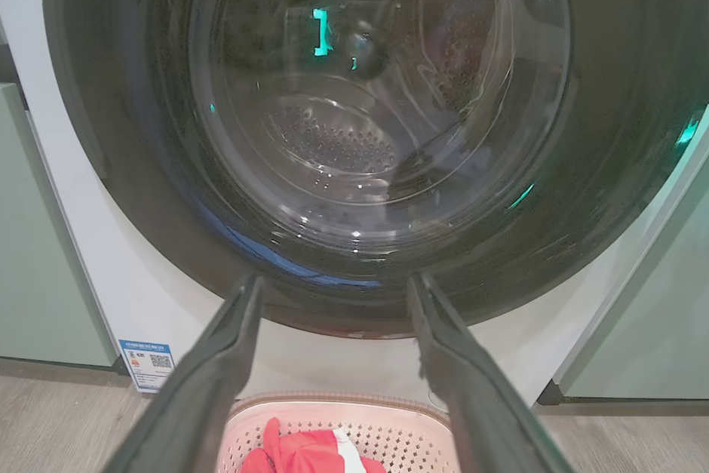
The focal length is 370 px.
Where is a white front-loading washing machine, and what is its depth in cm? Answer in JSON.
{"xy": [329, 134], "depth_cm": 36.0}
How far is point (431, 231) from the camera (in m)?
0.383
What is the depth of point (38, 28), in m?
0.282
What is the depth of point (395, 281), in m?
0.385
